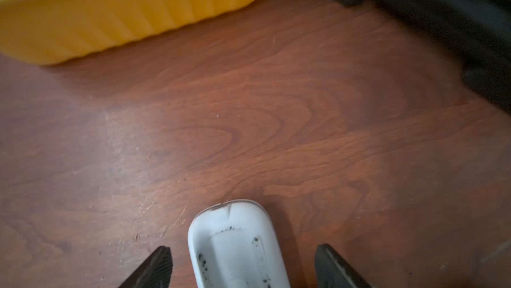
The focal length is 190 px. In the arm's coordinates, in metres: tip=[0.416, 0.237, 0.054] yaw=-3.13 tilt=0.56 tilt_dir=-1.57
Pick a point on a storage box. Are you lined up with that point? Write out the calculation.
Storage box: at (114, 17)
Spot straight below the gripper: (245, 241)
Offset right in the picture ≈ -0.085 m
Offset up in the picture ≈ 0.132 m
Picture right, in the arm's axes = (cos(yaw), sin(yaw)) = (cos(-3.13), sin(-3.13)) = (-1.000, -0.012)
Picture up, in the arm's axes = (-sin(yaw), cos(yaw)) = (0.012, -1.000)
Move = offset right * picture right + offset up * picture up = -0.085 * (-1.000, -0.012) + 0.132 * (0.012, -1.000) = (0.087, -0.131) m
Target = tip + move = (0.416, 0.237) + (0.087, -0.131) = (0.503, 0.106) m
Length of the move = sqrt(0.087^2 + (-0.131)^2) = 0.157 m
Lined up (within 0.02 m)? 0.157 >= 0.02, so no
